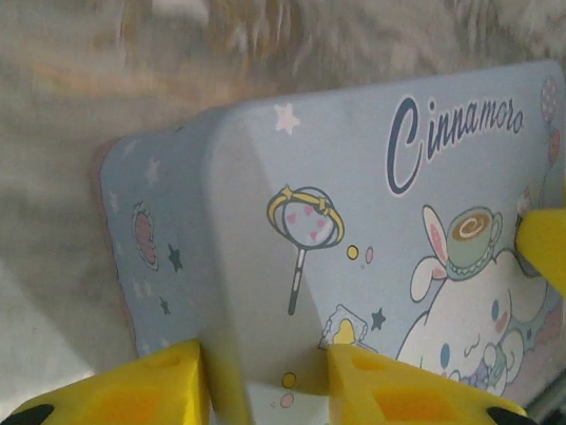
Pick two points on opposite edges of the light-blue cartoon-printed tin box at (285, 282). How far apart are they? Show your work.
Real size ≈ 13.5 cm
Edges: (126, 304), (514, 251)
Size in the image = √((514 - 126)² + (304 - 251)²) = 392 px
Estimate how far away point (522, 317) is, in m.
0.157
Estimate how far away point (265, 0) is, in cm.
16.2
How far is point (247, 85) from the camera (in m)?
0.160
